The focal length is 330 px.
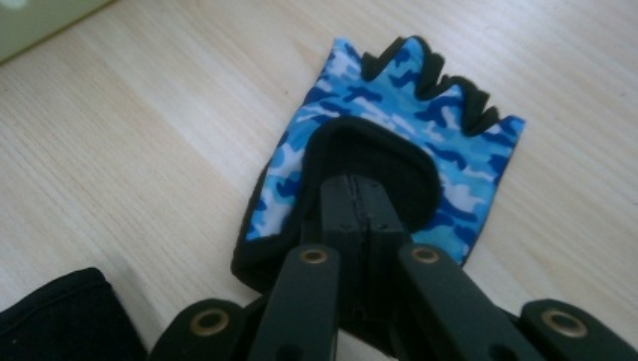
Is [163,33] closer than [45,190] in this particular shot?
No

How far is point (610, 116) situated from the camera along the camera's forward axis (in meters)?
0.159

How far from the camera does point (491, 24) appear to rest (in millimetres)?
172

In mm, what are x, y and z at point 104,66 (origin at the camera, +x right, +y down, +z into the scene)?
(-93, -49, 141)

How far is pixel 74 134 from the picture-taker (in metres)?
0.129

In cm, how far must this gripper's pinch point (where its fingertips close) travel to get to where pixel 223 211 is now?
4.7

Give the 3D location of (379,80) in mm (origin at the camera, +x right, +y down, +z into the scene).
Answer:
(27, -44, 144)

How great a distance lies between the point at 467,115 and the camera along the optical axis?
0.140 m

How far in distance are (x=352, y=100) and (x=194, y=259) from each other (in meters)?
0.089

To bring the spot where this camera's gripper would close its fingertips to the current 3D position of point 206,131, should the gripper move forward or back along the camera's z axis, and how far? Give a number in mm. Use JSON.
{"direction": "forward", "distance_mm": 23}

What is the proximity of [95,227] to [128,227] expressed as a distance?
12mm

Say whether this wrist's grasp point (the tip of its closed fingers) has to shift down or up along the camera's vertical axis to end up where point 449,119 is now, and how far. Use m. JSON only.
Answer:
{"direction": "up", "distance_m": 0.033}

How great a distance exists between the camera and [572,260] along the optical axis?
0.131m

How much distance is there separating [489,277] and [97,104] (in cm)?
17.2

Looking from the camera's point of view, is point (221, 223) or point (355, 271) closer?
point (355, 271)

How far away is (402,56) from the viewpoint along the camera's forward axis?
0.145 metres

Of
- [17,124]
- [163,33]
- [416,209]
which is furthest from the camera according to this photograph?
[163,33]

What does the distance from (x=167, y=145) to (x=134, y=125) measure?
0.017m

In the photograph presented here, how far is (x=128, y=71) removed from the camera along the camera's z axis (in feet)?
0.463

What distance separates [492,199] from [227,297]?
0.108 m

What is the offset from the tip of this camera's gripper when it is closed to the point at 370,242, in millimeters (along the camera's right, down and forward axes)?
(3, 8, -37)

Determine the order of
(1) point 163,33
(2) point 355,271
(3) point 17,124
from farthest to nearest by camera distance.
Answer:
1. (1) point 163,33
2. (3) point 17,124
3. (2) point 355,271

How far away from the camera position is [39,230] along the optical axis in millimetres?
116

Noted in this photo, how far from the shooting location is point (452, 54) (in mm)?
162

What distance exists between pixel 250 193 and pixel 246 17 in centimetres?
9.0

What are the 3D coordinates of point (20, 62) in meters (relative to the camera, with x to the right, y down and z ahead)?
(-0.126, -0.050, 0.137)
